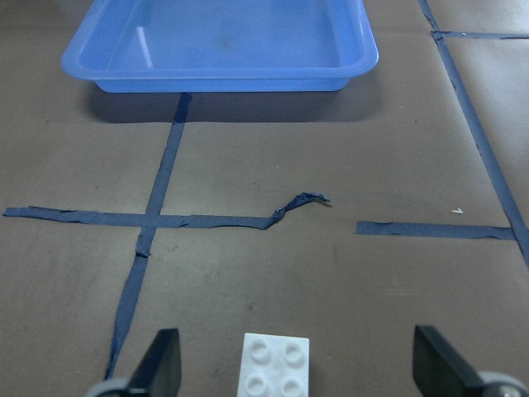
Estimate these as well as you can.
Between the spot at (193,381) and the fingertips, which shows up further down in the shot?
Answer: In the shot, the spot at (193,381) appears further down.
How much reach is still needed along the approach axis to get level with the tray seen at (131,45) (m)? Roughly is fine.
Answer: The approach-axis offset between the TCP and the tray seen at (131,45) is 0.25 m.
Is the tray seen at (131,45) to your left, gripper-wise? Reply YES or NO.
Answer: YES
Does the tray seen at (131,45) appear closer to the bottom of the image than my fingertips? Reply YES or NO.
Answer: NO.
